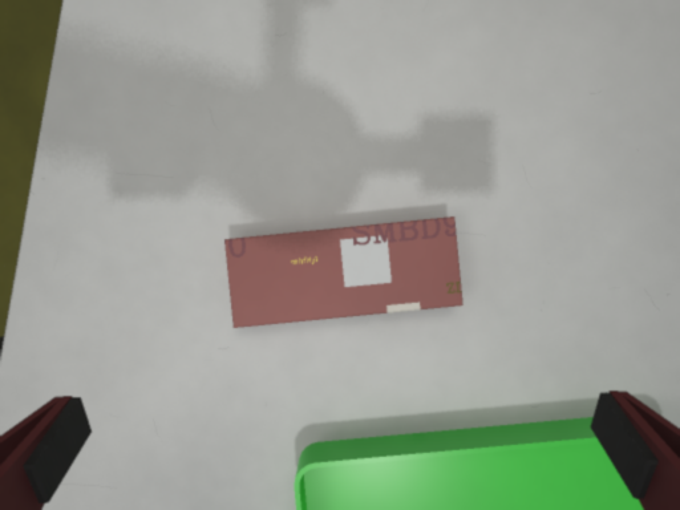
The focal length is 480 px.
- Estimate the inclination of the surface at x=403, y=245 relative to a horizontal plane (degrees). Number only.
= 0
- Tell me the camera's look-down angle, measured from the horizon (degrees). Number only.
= 89
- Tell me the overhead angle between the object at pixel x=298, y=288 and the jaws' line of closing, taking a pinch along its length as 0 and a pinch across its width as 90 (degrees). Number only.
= 5
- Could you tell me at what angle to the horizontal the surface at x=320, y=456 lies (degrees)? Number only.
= 89
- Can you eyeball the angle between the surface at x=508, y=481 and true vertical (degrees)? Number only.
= 90
